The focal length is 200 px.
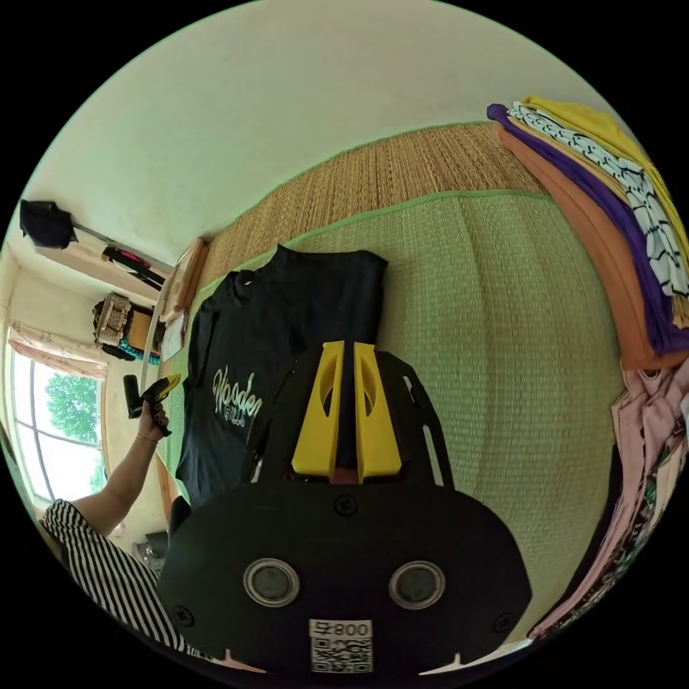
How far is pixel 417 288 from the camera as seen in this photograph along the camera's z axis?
0.27m

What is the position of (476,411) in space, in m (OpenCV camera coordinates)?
(0.148, 0.071, 0.201)

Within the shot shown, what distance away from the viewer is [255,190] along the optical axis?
59.0cm

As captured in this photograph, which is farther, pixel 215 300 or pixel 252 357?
pixel 215 300

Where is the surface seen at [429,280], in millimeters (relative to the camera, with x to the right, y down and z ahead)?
(115, -97, 262)

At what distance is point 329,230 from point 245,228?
1.561 feet

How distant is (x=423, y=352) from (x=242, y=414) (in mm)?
397

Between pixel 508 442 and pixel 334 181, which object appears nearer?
pixel 508 442

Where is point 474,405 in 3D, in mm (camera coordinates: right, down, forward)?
(146, 65, 204)

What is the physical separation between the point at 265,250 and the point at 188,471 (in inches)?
31.51

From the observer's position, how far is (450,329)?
0.24 m

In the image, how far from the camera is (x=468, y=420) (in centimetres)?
20.3

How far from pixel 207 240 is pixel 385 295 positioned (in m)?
1.12

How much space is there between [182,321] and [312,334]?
2.723ft

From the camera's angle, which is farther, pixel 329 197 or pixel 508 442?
pixel 329 197

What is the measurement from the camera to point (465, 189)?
0.840 feet

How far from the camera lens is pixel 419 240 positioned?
0.28 metres

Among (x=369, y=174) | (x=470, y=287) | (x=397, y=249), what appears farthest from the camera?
(x=369, y=174)

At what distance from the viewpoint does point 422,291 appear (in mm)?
266

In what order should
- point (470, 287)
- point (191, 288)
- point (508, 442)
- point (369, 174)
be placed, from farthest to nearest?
point (191, 288) > point (369, 174) > point (470, 287) > point (508, 442)

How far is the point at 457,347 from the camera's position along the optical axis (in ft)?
0.75

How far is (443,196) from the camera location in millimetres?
270

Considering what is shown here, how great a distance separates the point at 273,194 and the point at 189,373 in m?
0.72
